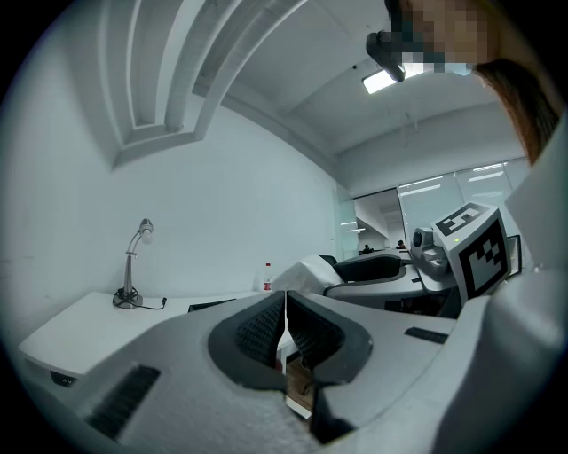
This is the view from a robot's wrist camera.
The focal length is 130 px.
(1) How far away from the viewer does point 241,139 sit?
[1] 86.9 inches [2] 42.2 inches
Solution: 2
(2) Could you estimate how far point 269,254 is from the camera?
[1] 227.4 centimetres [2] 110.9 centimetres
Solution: 2
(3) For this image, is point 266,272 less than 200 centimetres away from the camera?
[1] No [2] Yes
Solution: 2
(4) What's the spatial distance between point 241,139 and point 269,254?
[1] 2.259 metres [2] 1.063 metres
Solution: 2
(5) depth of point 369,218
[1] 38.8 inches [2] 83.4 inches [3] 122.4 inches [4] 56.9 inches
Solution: 3
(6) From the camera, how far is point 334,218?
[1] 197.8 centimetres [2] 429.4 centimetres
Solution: 1
